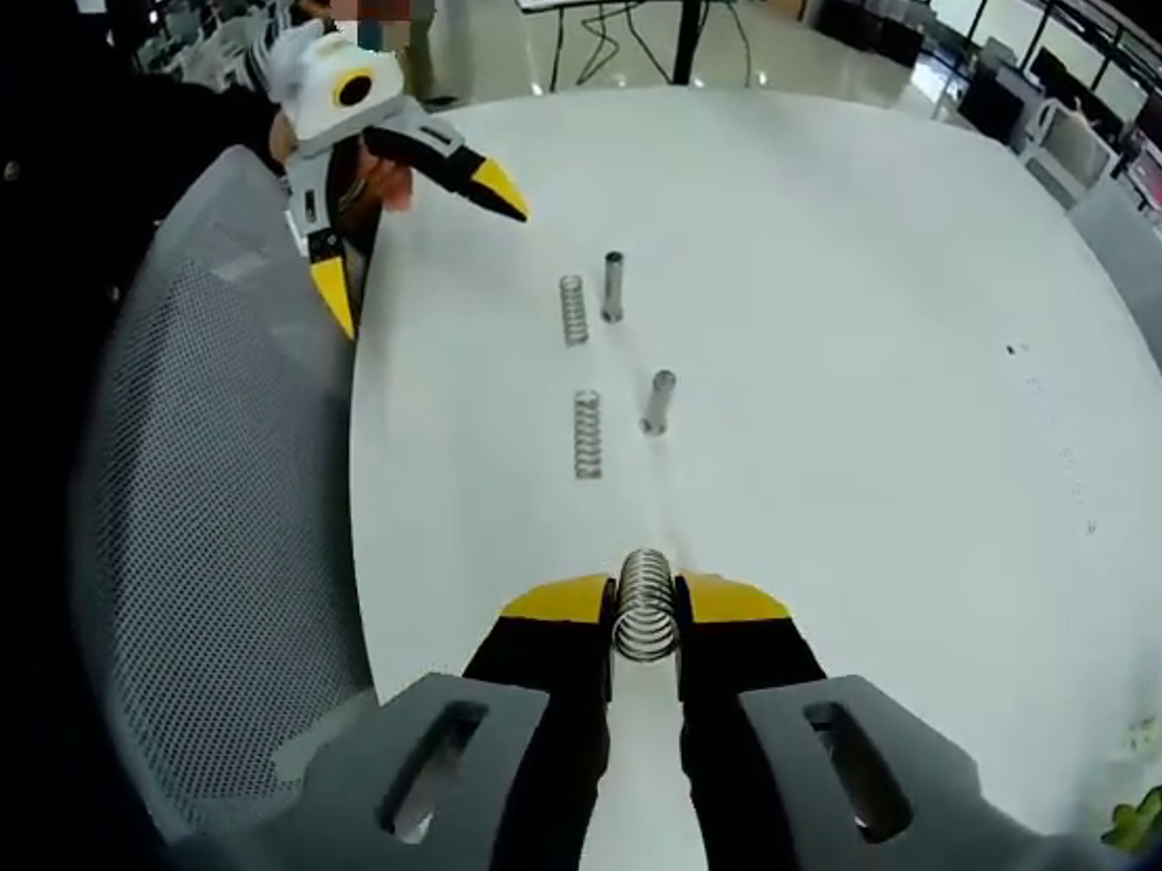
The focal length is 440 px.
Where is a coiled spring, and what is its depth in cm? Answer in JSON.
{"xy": [586, 402], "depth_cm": 27.8}
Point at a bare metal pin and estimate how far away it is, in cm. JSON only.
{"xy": [661, 391], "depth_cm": 22.3}
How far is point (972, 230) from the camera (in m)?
0.430
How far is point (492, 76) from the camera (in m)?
2.010
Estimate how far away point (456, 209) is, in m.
0.367
